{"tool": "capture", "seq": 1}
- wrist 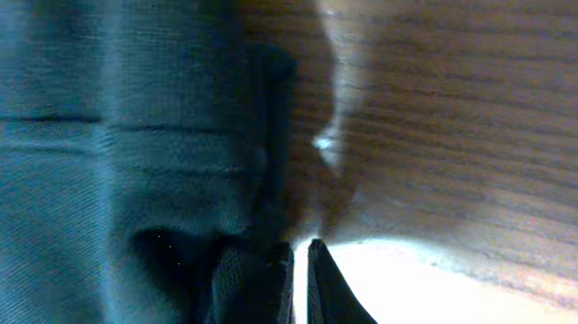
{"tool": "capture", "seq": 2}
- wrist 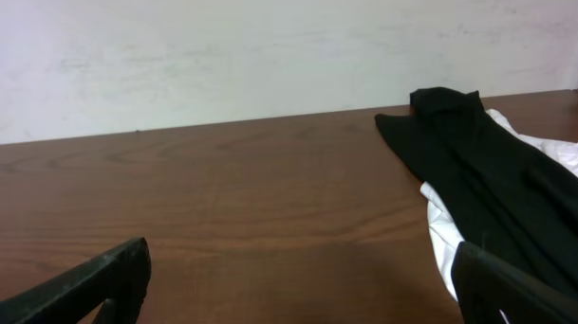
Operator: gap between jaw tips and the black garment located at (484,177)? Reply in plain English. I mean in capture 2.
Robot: About 317 millimeters.
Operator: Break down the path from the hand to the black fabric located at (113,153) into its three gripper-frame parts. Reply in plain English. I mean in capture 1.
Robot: 47 millimeters to the left, 38 millimeters up and 2 millimeters back, gripper frame.
